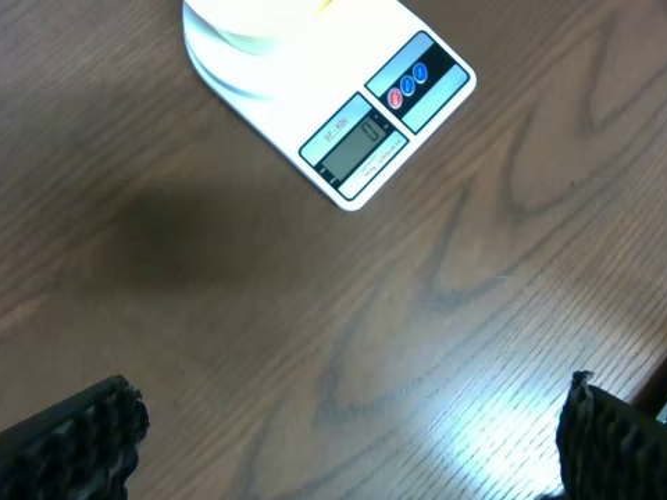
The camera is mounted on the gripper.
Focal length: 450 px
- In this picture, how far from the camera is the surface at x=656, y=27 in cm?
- 36.6 cm
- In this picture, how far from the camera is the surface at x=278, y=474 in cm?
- 32.1 cm
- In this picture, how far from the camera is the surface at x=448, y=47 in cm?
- 34.9 cm
